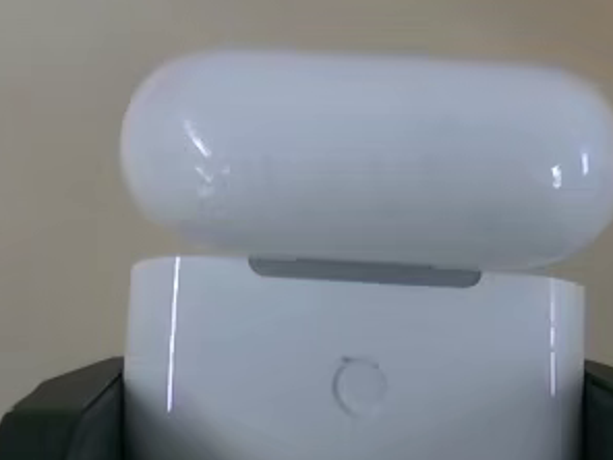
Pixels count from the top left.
* **the rounded lid near (373, 160) depth:** 8.0 centimeters
* **viewer distance to the white case near (357, 405):** 8.4 centimeters
* **point (564, 322) camera depth:** 8.7 centimeters
* **point (191, 139) depth value:** 8.0 centimeters
* **estimated depth of point (524, 299):** 8.7 centimeters
